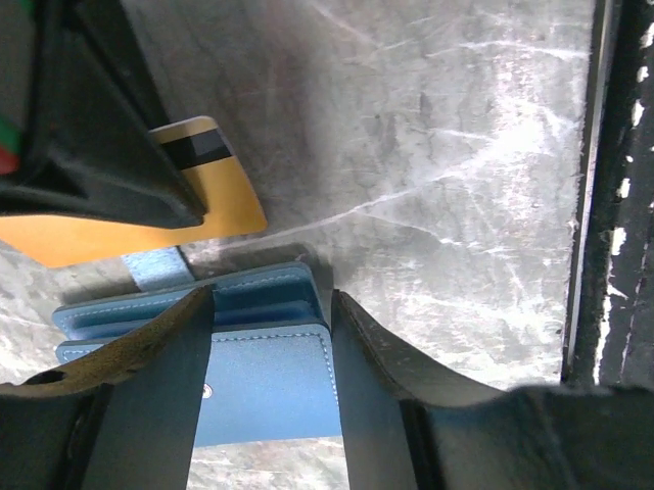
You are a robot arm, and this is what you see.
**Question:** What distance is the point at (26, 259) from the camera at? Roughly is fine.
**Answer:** 16 centimetres

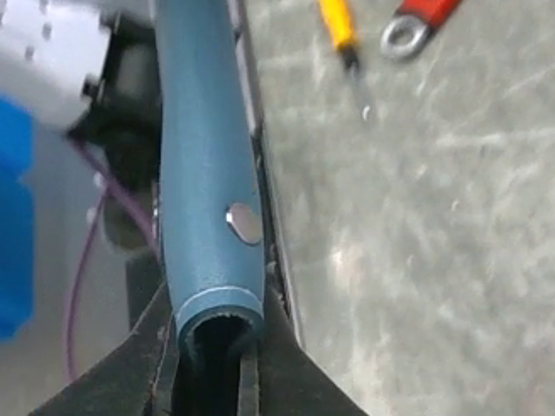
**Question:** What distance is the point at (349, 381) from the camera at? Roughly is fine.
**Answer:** 45 centimetres

